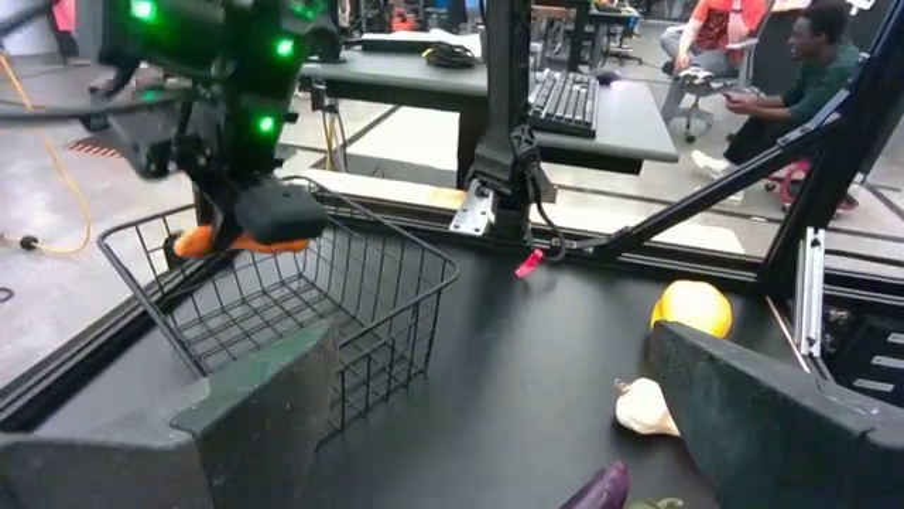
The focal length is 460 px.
Question: Check: the eggplant seen at x=608, y=488 lies to the left of the end effector?
Answer: No

Question: In the camera on the hand, the eggplant seen at x=608, y=488 is how much up or down from the gripper center line? A rough figure will do.
Answer: Go 9 in down.

Question: Let me know the depth of the eggplant seen at x=608, y=488. A rough figure will do.
Answer: That's 13 in.

